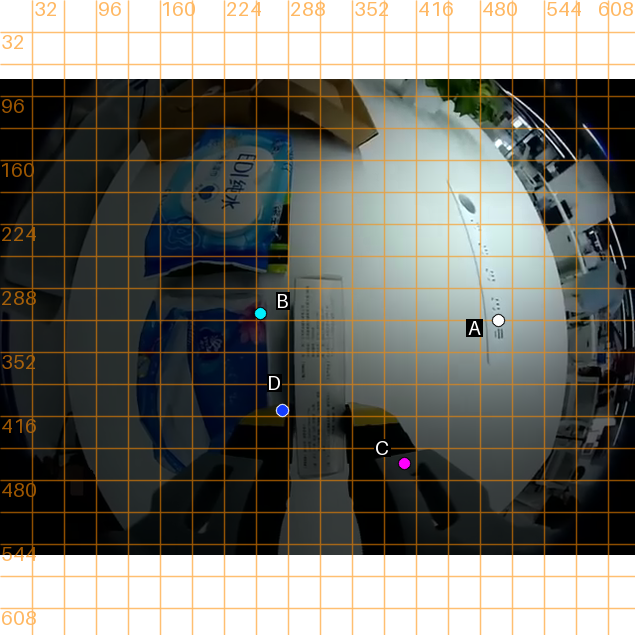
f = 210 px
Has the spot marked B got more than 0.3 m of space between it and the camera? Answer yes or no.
no

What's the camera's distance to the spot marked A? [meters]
0.214

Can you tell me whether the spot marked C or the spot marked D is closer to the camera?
spot marked C

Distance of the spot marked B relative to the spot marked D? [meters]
0.066

